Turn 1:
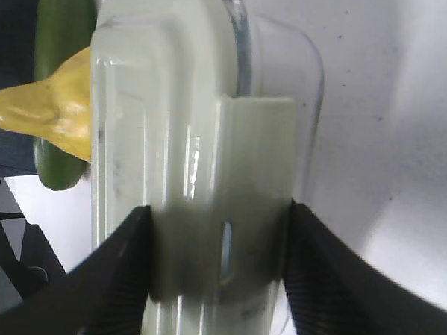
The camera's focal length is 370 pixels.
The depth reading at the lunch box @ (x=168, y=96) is 10 cm.
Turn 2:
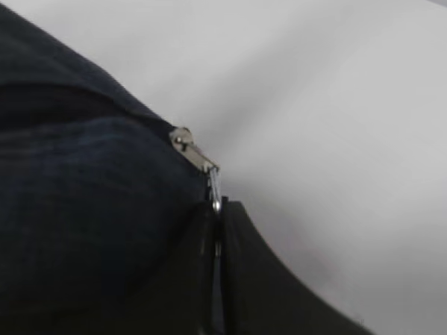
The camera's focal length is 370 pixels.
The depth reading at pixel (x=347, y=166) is 24 cm.
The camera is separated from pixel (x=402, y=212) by 22 cm.
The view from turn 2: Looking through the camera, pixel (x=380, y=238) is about 21 cm away.
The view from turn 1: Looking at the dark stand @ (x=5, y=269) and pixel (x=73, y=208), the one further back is the dark stand @ (x=5, y=269).
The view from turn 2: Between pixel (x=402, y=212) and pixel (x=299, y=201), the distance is 6 cm.
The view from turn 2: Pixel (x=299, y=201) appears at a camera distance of 24 cm.
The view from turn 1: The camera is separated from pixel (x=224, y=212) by 9 cm.
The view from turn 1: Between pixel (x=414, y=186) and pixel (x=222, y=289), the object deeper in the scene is pixel (x=414, y=186).
